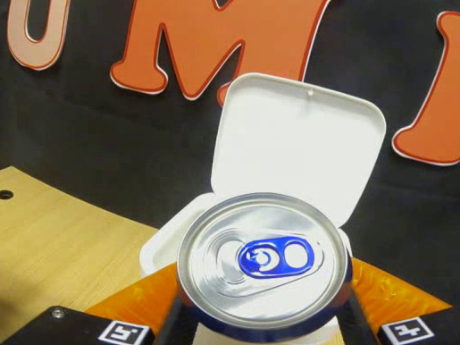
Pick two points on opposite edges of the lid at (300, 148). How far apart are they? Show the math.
Physical span ≈ 18.8 cm
Edges: (219, 127), (372, 168)
Apparent span = √((372 - 219)² + (168 - 127)²) = 158 px
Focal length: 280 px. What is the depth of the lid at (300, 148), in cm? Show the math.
Distance = focal length × physical span / apparent span = 280 × 18.8 / 158 = 33.3 cm
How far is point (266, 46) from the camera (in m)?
0.395
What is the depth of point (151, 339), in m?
0.064
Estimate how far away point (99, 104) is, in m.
0.478
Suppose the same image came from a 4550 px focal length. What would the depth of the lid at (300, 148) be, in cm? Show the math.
Distance = focal length × physical span / apparent span = 4550 × 18.8 / 158 = 541.4 cm
